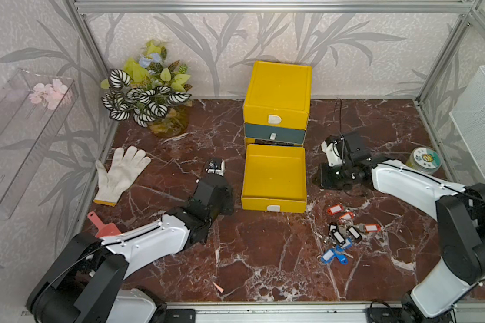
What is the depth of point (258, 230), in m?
0.902
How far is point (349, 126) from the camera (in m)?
1.151
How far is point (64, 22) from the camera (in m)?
0.941
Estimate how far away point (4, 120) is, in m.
0.727
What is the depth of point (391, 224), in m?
0.915
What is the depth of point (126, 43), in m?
1.082
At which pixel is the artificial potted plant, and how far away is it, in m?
(152, 90), 0.879 m
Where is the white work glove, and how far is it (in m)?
(127, 164), 1.036 m
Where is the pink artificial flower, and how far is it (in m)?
(51, 93), 0.783 m
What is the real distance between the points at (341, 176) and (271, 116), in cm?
25.5
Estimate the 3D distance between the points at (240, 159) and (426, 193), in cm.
61.7
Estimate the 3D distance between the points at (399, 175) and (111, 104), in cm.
74.9
